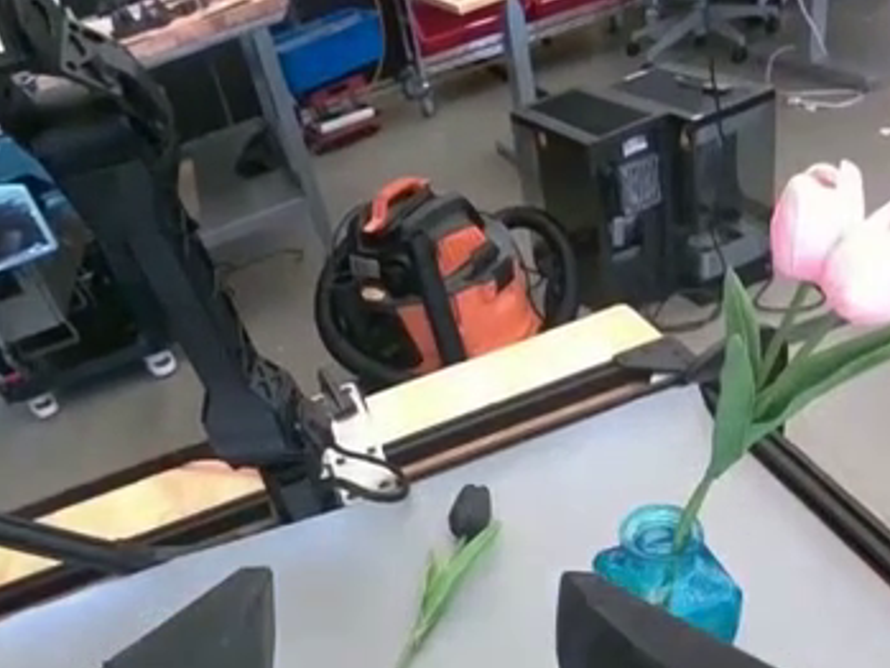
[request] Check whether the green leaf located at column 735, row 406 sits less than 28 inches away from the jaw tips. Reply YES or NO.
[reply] YES
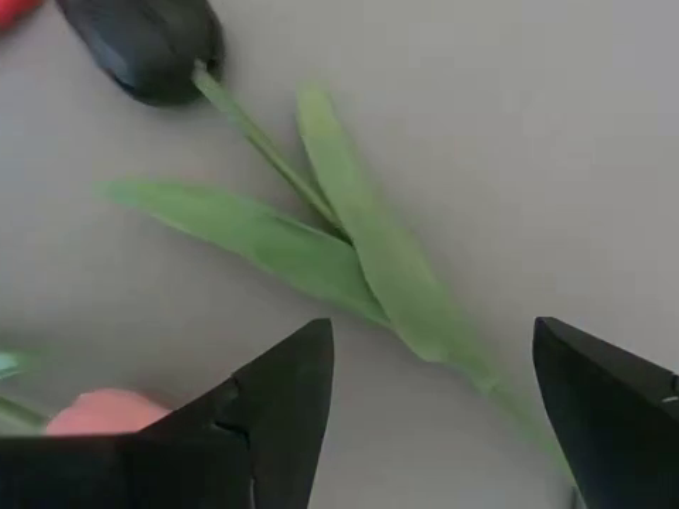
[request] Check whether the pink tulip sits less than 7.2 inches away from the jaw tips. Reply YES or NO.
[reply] YES
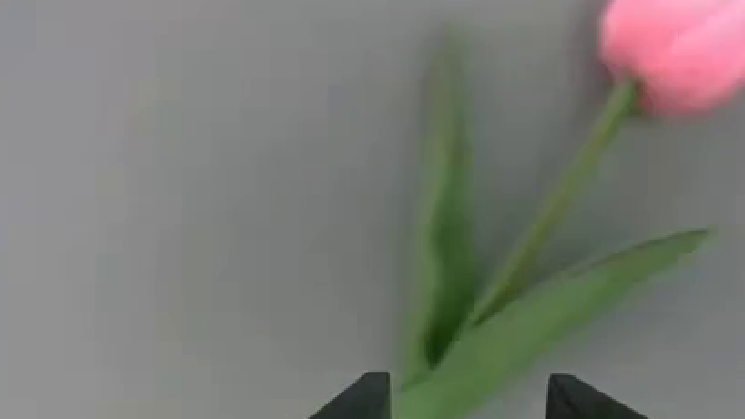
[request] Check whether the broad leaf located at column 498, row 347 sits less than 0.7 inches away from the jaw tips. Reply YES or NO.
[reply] NO
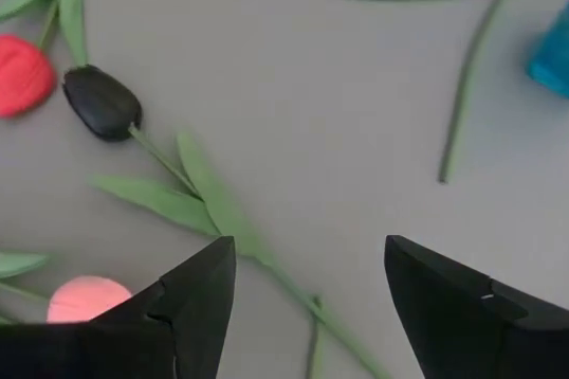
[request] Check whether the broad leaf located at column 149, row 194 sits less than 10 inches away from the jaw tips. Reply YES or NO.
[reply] YES
